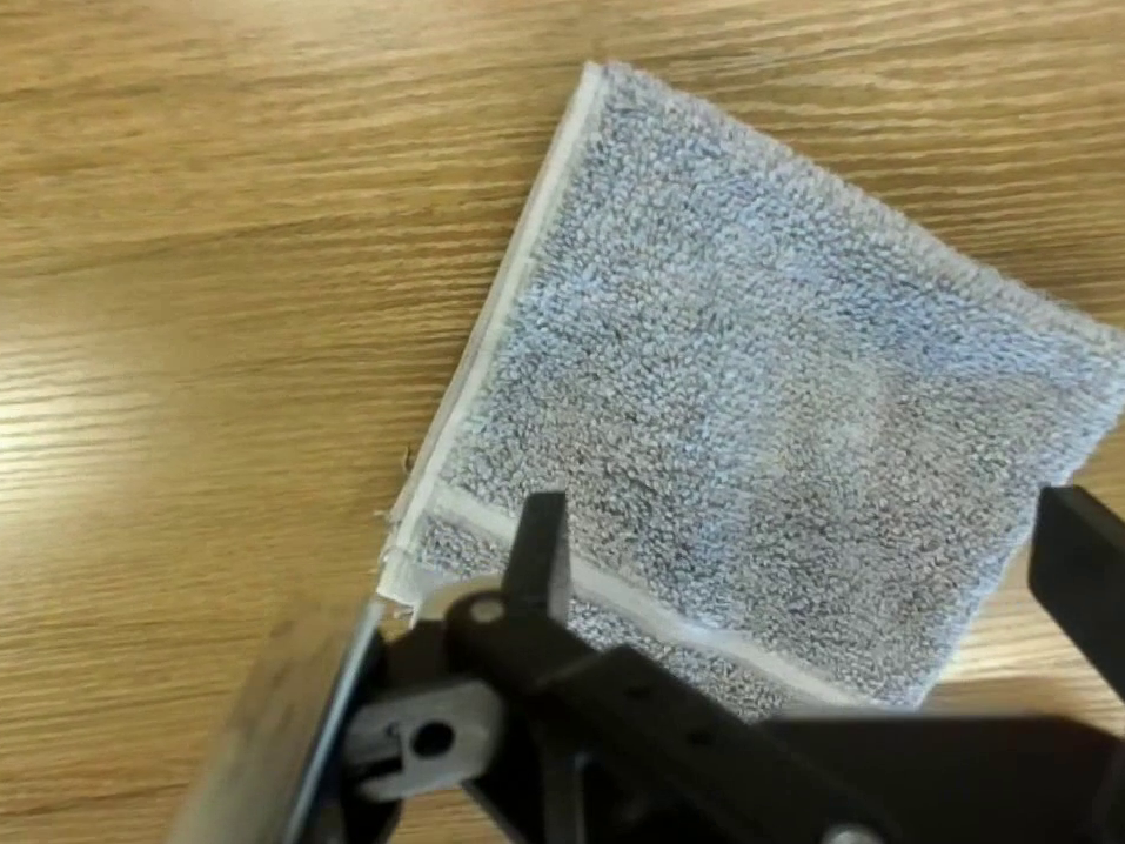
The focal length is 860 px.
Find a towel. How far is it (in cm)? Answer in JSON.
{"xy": [797, 397], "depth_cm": 23.8}
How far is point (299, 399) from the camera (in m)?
0.246
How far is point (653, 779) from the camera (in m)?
0.080
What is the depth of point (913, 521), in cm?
24.5
